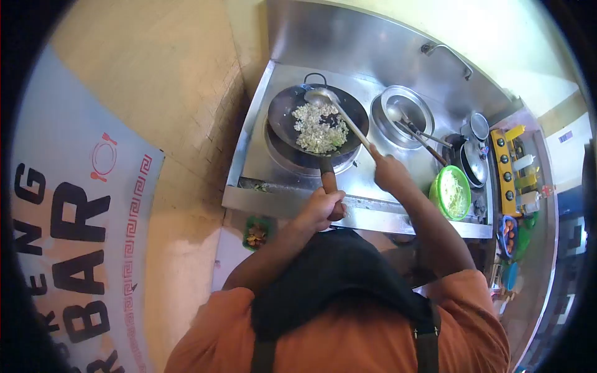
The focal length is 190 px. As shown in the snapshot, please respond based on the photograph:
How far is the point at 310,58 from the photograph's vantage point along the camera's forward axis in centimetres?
83.3

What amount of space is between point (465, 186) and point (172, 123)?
1216 millimetres

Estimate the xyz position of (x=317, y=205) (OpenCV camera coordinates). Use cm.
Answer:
(2.6, 3.8, 39.7)

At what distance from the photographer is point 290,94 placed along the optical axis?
671mm

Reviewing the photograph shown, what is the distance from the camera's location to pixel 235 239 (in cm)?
128.8

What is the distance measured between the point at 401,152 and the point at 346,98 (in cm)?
35.3

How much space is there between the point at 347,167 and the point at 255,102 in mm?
467

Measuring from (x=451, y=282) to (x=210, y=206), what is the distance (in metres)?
1.13

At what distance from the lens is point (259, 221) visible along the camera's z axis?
1181mm

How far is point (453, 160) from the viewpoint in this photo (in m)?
0.73

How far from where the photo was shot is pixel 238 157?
675 mm

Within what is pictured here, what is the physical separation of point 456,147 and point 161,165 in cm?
129.2

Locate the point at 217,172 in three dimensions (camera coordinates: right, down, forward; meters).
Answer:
(-0.517, -0.091, 1.054)

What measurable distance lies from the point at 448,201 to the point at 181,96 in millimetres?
1144

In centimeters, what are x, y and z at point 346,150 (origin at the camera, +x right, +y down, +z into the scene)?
(14.5, -13.1, 65.7)

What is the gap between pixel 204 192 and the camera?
927 mm

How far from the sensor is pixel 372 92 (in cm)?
82.6

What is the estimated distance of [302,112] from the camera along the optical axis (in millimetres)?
714
